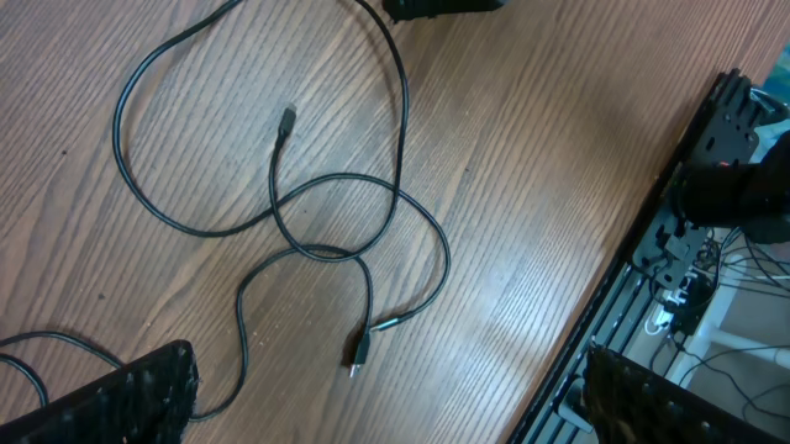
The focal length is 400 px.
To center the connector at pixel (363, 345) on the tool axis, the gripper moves 3 cm to the left and 19 cm down.
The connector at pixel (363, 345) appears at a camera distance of 37 cm.
